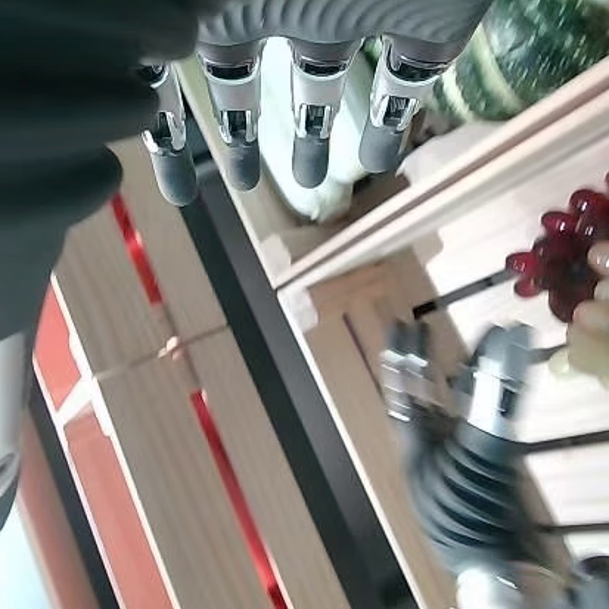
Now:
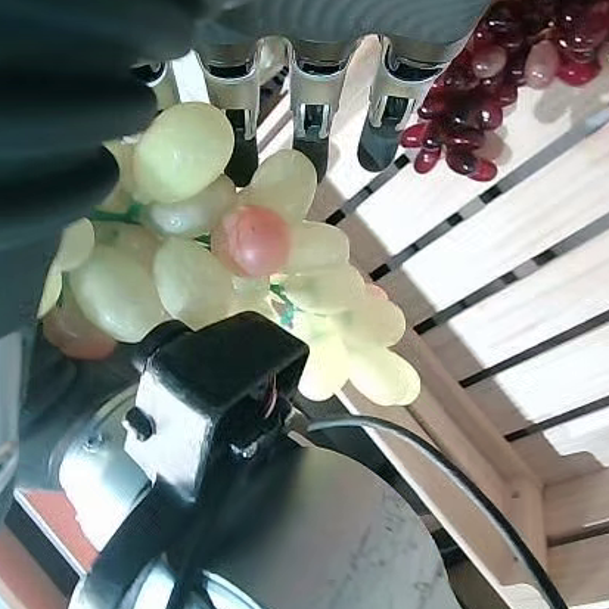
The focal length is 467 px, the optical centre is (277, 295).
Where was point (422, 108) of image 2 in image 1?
[545, 242]
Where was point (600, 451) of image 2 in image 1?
out of view
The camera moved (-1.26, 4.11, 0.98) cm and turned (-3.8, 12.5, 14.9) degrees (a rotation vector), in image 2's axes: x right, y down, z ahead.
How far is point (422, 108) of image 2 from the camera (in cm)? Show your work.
In image 1: (545, 242)
Lens distortion: small
Without the rotation = (545, 242) rotated by (3.8, -12.5, -14.9) degrees = (403, 167)
Shift in y = 167 − 108 = 59 px
Pixels from centre = 167 − 295 = -128 px
Depth = (focal length × move down − pixels from centre × move ahead) / shift = (467 × 4.11 − (-128) × 0.98) / 59 = (1919.37 − (-125.44)) / 59 = 2044.81 / 59 = 34.7 cm
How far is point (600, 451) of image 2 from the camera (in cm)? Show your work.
In image 1: out of view, so can't triangulate
Depth by eye ≈ 45.1 cm
